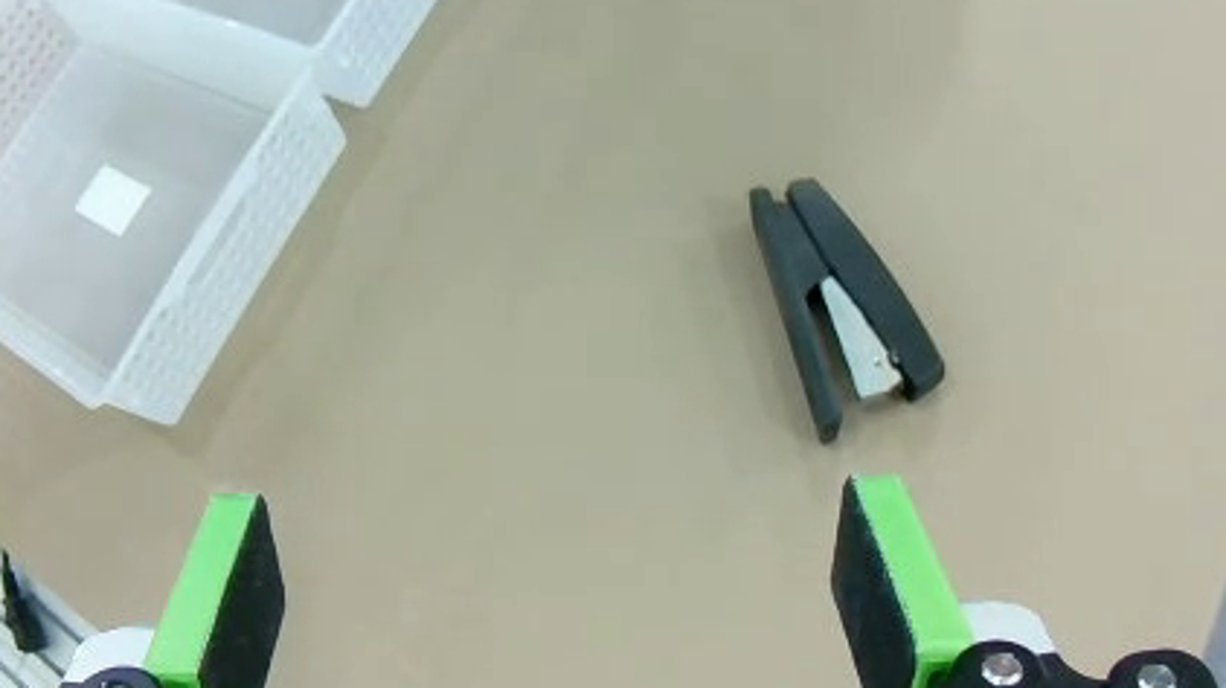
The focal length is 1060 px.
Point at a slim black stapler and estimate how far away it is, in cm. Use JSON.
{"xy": [849, 309], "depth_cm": 45.7}
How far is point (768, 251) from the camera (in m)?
0.480
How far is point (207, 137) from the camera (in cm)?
63.4
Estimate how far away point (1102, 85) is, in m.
0.492
